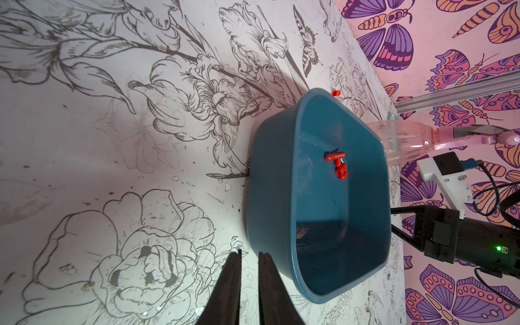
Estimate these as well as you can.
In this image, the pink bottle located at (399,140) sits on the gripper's right.
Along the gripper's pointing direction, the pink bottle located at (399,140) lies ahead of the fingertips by 23.7 cm.
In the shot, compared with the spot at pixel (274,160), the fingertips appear lower.
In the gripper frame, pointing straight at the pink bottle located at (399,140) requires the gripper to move down.
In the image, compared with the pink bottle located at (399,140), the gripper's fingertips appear lower.
